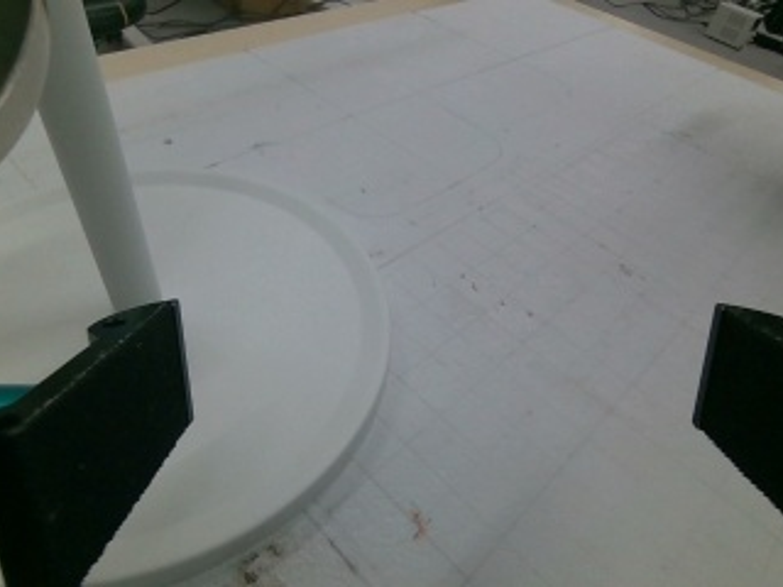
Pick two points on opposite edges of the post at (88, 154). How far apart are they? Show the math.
Real span: about 1.9 cm
Endpoints: (56, 163), (120, 146)
Span in pixels = sqrt((120 - 56)^2 + (163 - 146)^2) = 66 px
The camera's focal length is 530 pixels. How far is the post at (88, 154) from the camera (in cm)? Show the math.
Distance = focal length * real span / span in pixels = 530 * 1.9 / 66 = 15.3 cm
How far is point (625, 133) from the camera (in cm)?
41.4
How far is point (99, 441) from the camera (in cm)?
6.9
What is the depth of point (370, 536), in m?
0.18
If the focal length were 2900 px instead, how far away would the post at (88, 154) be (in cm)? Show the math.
Distance = focal length * real span / span in pixels = 2900 * 1.9 / 66 = 83.5 cm
